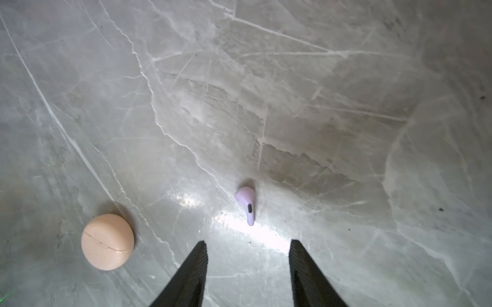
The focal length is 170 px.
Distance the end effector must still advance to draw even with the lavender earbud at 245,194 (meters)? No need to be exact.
Looks like 0.05 meters.
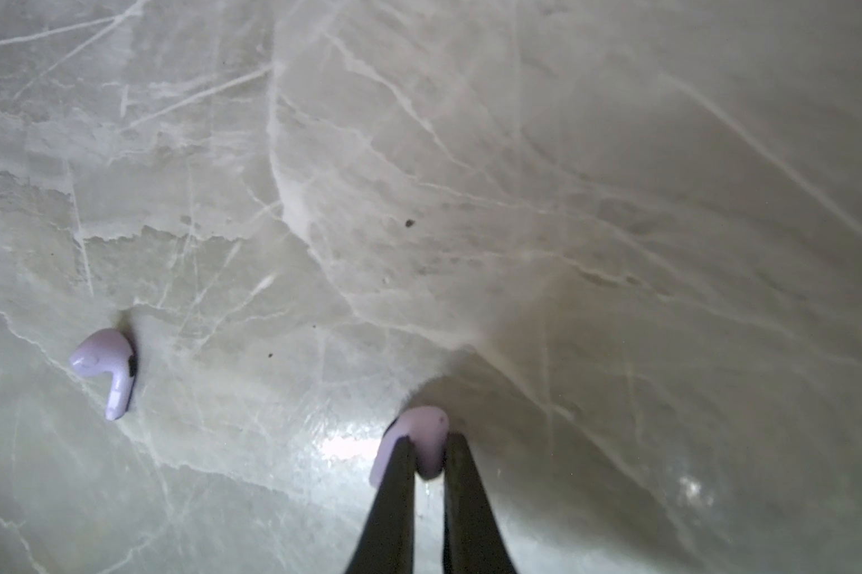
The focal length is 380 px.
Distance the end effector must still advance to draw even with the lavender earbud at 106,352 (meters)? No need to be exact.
Looks like 0.04 meters.
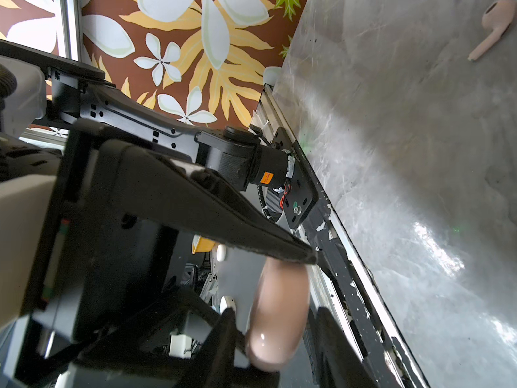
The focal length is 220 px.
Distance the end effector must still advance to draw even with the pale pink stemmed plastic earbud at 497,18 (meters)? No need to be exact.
Looks like 0.12 meters.
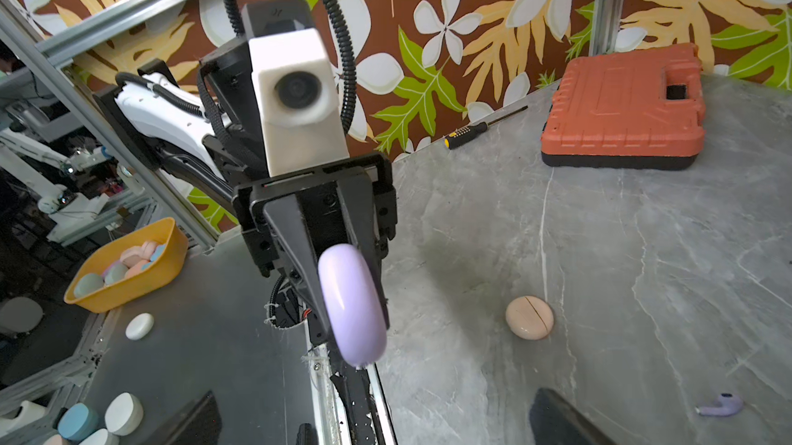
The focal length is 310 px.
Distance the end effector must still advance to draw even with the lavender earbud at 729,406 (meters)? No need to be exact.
Looks like 0.11 meters.
